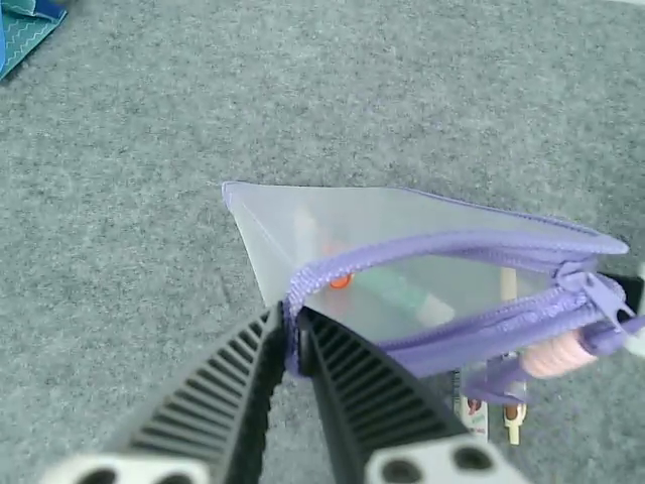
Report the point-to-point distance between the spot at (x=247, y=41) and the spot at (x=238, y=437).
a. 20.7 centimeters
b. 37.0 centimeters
b. 37.0 centimeters
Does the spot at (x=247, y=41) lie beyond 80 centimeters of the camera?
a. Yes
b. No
b. No
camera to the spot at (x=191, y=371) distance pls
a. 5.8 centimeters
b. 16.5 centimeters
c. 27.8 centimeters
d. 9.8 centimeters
d. 9.8 centimeters
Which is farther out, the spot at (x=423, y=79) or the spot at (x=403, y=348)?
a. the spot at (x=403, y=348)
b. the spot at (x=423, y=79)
b. the spot at (x=423, y=79)
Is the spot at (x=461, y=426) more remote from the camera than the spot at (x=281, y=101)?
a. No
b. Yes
a. No
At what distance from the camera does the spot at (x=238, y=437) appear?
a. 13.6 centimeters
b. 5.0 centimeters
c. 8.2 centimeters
c. 8.2 centimeters
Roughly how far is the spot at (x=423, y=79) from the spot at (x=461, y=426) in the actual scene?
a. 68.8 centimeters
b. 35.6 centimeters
b. 35.6 centimeters
